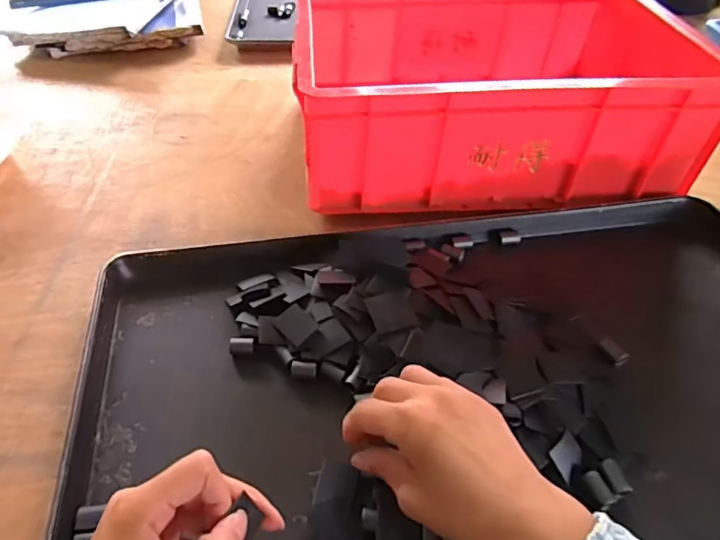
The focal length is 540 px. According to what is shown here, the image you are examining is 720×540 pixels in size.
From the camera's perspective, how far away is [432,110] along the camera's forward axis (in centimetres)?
48.4

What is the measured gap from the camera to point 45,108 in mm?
711

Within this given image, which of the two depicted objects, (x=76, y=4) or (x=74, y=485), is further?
(x=76, y=4)

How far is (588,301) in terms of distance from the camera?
51.3cm

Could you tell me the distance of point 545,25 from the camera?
72.1 cm

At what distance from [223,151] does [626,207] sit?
0.45 m

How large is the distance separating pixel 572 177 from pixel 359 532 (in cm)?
39.1

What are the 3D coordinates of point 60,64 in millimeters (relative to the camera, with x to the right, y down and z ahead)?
(-494, -338, 802)

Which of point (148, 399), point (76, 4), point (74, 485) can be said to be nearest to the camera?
point (74, 485)

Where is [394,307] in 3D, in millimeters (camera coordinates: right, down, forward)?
(26, 29, 446)

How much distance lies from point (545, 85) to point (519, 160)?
8.3cm

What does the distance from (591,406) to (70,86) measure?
79.6 cm

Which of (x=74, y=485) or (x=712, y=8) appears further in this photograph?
(x=712, y=8)

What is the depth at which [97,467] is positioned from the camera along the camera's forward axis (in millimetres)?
379

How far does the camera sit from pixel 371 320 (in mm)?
438

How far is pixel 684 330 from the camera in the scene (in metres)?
0.50

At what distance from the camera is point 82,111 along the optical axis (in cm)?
70.9

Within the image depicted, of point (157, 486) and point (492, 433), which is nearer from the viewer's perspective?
point (157, 486)

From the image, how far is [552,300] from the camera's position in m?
0.51

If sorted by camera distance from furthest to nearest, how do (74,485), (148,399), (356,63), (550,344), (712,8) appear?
1. (712,8)
2. (356,63)
3. (550,344)
4. (148,399)
5. (74,485)

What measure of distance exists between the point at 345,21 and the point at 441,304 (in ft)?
1.43

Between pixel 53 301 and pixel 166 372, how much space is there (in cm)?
14.2

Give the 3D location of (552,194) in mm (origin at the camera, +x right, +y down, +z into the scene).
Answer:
(196, -80, 578)
